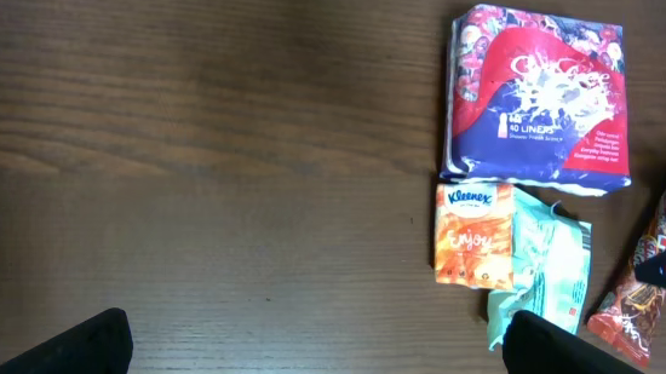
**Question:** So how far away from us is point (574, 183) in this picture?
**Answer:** Along the camera's viewing axis, point (574, 183) is 11.6 inches out.

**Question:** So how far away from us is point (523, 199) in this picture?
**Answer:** Along the camera's viewing axis, point (523, 199) is 11.9 inches out.

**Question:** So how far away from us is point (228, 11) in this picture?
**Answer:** Along the camera's viewing axis, point (228, 11) is 11.8 inches out.

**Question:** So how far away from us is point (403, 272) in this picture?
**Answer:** Along the camera's viewing axis, point (403, 272) is 12.1 inches out.

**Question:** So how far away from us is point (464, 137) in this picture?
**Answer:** Along the camera's viewing axis, point (464, 137) is 10.8 inches out.

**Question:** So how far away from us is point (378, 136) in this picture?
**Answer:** Along the camera's viewing axis, point (378, 136) is 12.4 inches out.

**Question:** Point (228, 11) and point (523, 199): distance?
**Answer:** The distance separating point (228, 11) and point (523, 199) is roughly 10.5 inches.

